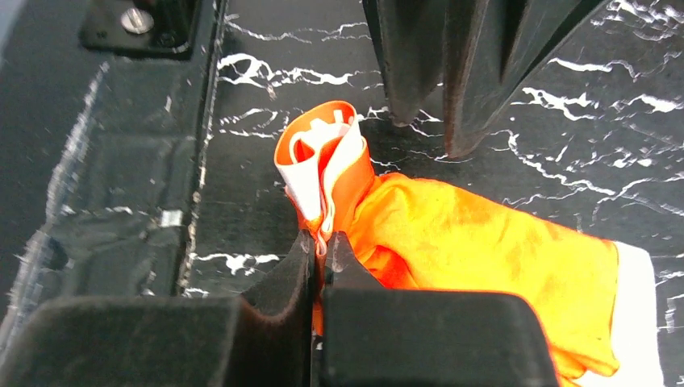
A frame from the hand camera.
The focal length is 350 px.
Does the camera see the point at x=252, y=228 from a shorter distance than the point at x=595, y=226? Yes.
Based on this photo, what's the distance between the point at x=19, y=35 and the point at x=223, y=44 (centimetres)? 12.7 centimetres.
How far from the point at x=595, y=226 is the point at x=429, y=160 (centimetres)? 11.4 centimetres.
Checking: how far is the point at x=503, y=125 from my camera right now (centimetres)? 24.8 centimetres.
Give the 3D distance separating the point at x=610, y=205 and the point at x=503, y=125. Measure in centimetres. 8.7 centimetres.
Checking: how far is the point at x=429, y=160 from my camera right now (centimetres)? 22.6 centimetres.
